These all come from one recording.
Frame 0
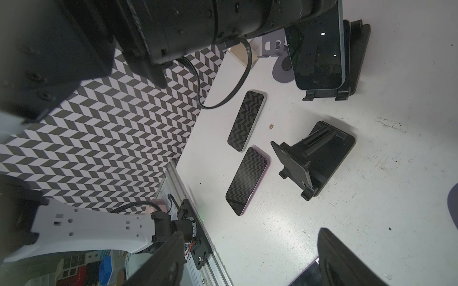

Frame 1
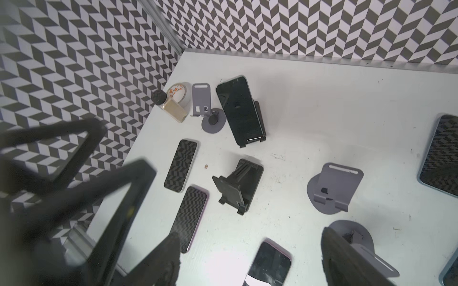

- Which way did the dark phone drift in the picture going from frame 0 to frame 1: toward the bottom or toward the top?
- toward the top
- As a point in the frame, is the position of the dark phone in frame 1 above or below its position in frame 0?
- above
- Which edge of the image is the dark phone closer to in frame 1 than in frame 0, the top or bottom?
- top
